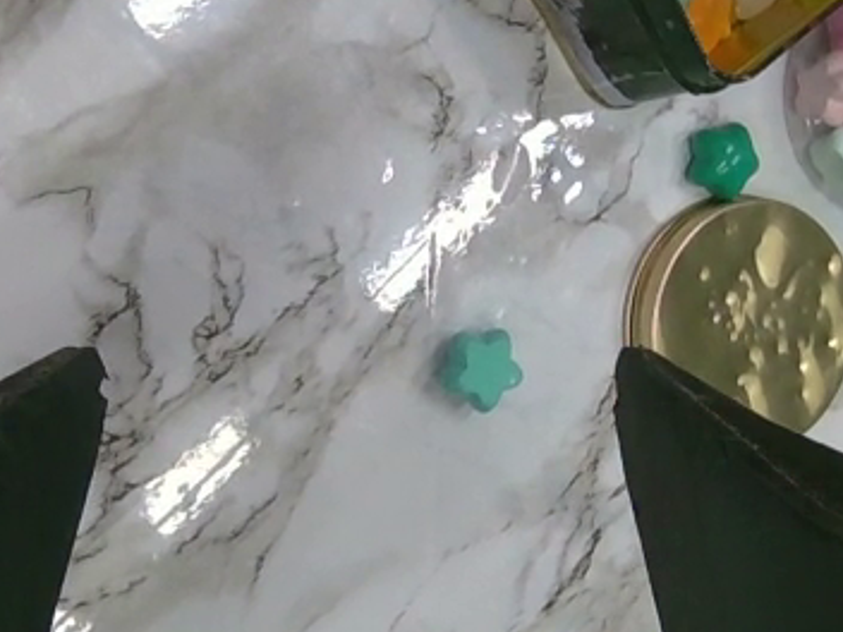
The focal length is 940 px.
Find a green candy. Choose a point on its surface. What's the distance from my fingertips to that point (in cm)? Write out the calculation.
Where the fingertips would meet: pixel (349, 371), depth ≈ 14.9 cm
Green candy: pixel (726, 163), depth ≈ 29.1 cm
Forward = object depth − fingertip depth = 29.1 − 14.9 = 14.2 cm
Right of the fingertips ≈ 11.1 cm
Down from the fingertips ≈ -4.7 cm
Straight-line distance = √(forward² + right² + down²) = √(14.2² + 11.1² + (-4.7)²) = 18.6 cm
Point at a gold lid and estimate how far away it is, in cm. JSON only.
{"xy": [743, 283], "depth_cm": 29.5}
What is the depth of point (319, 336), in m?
0.259
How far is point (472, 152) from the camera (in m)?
0.273
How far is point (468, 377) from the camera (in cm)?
26.0
